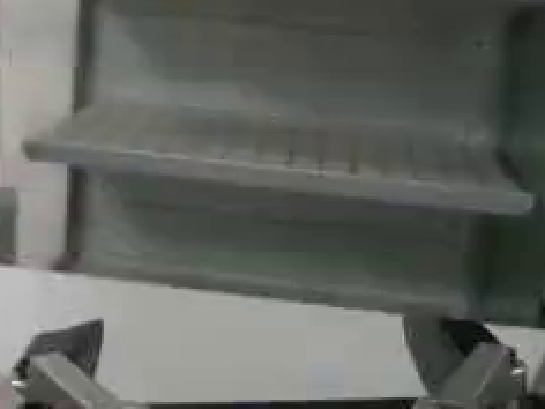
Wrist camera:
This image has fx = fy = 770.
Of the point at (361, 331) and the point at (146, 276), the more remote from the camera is the point at (146, 276).
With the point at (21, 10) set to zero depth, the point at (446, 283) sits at 1.3 ft.
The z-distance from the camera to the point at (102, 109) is 5.3 ft.
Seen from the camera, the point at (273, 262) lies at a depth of 5.7 ft.
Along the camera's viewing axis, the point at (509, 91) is 5.2 ft out.
